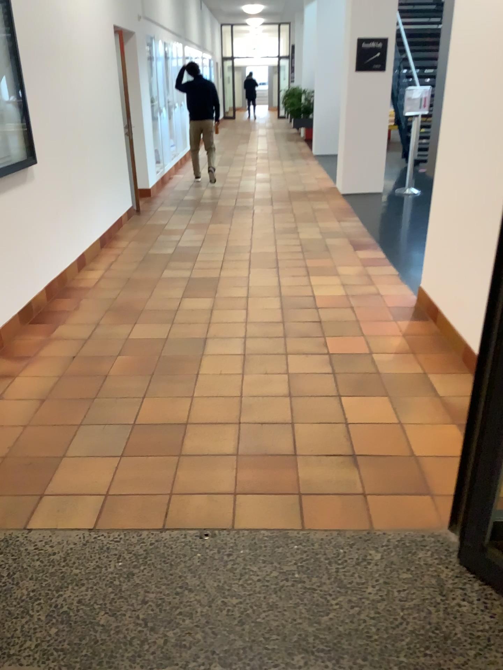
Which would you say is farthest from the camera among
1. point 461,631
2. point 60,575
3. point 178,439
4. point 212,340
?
point 212,340

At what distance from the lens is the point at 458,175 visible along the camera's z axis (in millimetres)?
3250

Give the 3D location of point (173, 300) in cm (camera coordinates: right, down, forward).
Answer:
(-58, -20, 414)

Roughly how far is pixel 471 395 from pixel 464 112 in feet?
6.82

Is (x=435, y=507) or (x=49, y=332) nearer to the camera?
(x=435, y=507)

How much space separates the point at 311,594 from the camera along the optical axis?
174 centimetres

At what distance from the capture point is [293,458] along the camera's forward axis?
2363mm

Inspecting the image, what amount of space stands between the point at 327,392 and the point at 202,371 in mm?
711

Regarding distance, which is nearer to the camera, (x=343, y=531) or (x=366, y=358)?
(x=343, y=531)

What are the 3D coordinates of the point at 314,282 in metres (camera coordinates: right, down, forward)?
(0.51, -0.36, 4.45)

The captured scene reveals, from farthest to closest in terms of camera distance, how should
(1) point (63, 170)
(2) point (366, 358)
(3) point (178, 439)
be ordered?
1. (1) point (63, 170)
2. (2) point (366, 358)
3. (3) point (178, 439)

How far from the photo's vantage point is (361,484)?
7.22 feet

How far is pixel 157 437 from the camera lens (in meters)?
2.52

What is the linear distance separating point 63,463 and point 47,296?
2.22 metres

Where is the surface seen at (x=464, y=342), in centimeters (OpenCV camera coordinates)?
(121, 9, 314)

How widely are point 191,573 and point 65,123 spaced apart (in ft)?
12.8

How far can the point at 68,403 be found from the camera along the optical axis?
2824 mm

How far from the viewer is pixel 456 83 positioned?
3318 mm

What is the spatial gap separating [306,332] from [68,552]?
208cm

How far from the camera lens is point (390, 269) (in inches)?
188

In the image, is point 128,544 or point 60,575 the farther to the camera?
point 128,544

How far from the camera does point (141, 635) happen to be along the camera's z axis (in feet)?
5.29

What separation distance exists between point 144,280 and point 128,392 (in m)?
1.86
